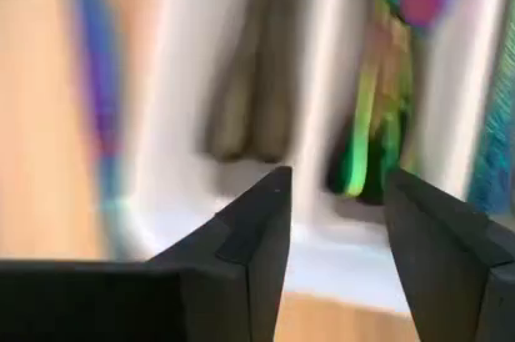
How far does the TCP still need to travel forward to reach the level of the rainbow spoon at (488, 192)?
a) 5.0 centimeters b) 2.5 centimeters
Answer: a
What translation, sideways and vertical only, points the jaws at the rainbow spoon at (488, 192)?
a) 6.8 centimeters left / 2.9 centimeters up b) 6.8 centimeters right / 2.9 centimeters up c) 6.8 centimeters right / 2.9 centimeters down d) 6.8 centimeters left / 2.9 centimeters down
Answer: c
